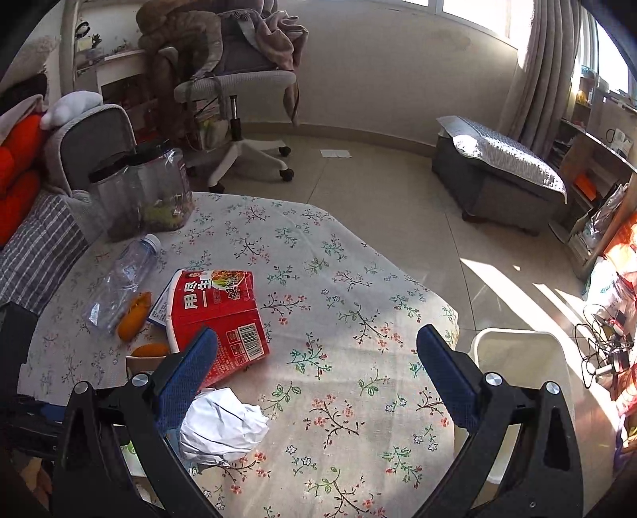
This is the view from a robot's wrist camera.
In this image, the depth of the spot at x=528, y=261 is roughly 786 mm.
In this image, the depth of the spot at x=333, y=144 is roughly 1472 mm.
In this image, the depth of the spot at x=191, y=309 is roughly 200 mm.
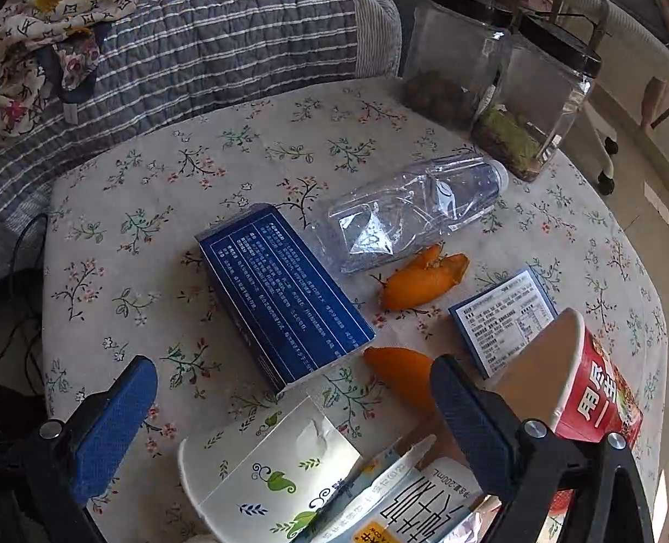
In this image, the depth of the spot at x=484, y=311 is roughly 223 mm.
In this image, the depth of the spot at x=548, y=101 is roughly 251 mm.
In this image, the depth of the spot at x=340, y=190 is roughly 286 mm.
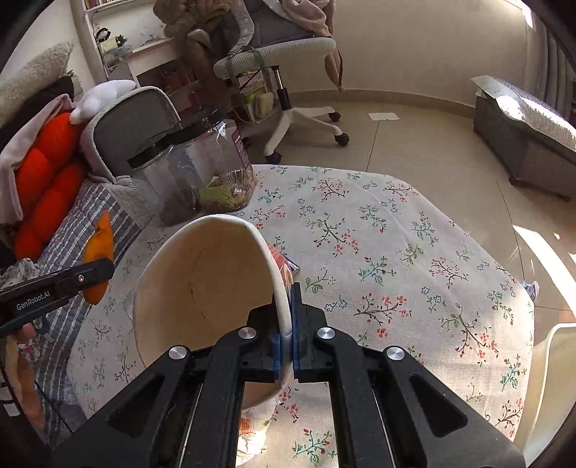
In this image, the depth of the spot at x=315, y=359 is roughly 69 mm.
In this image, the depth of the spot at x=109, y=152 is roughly 314 mm.
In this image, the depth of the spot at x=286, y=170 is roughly 402 mm.
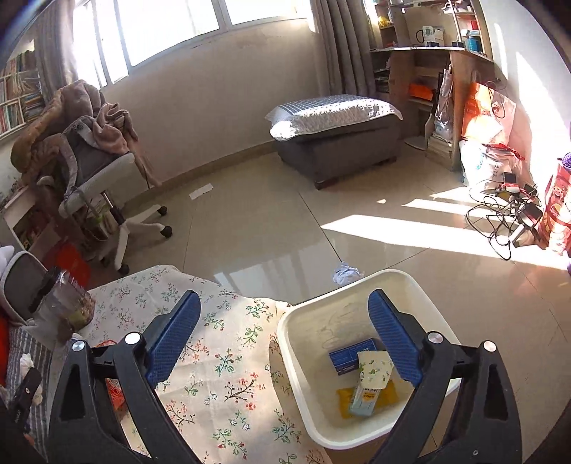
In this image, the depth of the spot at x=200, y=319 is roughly 333 mm.
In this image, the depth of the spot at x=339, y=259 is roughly 710 mm.
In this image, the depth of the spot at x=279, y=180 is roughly 1249 mm.
